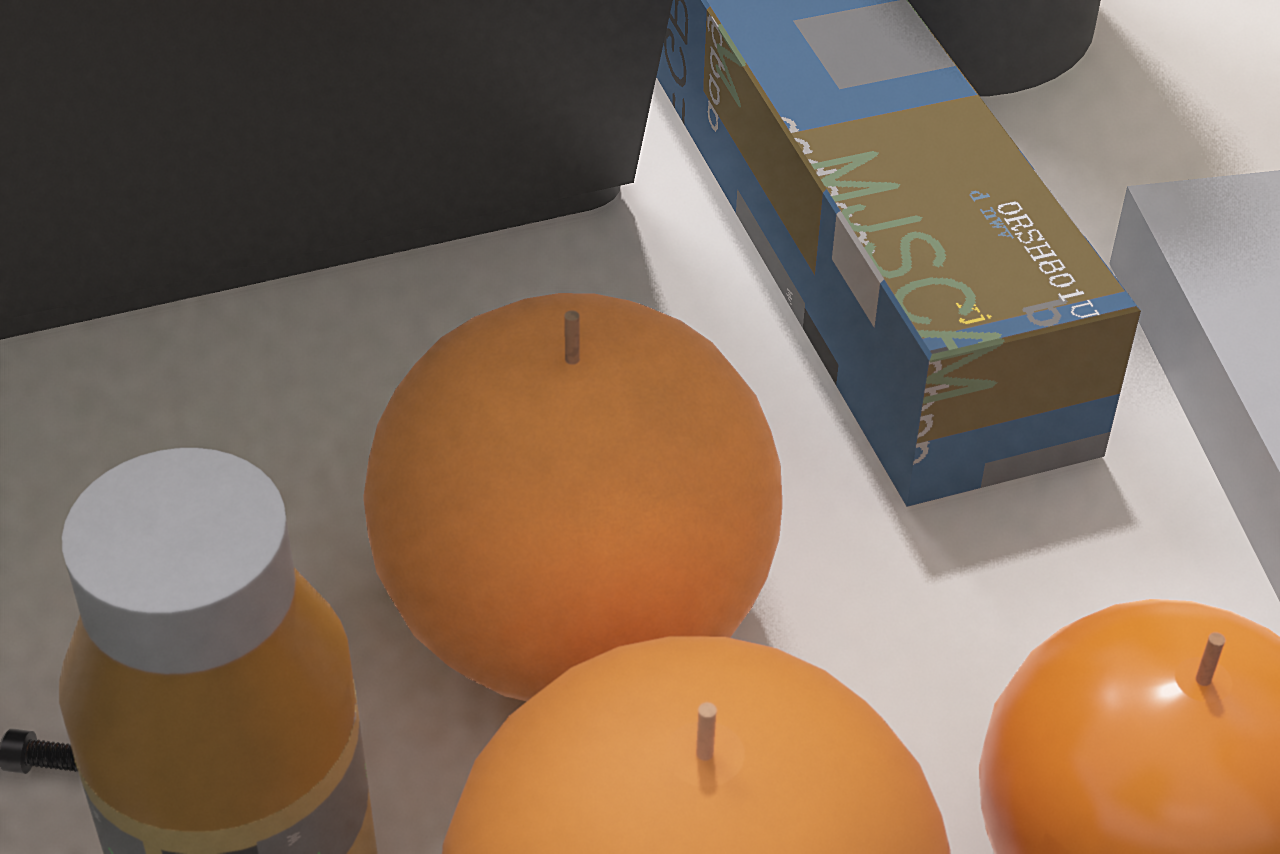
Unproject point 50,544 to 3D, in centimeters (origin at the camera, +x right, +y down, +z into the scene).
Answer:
(-11.8, 2.3, 41.9)

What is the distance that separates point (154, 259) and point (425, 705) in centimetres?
12.4

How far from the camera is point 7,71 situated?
1.252 feet

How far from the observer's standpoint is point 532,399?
352 millimetres

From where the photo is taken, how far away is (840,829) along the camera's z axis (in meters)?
0.295

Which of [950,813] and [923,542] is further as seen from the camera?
[923,542]

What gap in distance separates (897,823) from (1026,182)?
0.177 meters

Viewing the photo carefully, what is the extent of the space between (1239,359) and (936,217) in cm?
6.8

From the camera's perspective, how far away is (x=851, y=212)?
0.428 meters

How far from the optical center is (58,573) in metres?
0.414

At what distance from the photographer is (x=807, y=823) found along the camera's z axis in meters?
0.293

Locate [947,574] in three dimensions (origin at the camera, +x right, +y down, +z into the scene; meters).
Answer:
(0.061, 0.029, 0.417)

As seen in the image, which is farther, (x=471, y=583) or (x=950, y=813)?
(x=950, y=813)

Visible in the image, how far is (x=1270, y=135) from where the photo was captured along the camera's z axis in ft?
1.700

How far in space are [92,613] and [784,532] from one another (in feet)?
0.577

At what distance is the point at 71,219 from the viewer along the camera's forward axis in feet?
1.408

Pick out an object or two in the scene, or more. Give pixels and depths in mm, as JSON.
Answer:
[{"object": "bottle", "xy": [206, 669], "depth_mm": 285}]

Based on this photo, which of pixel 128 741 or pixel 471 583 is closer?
pixel 128 741
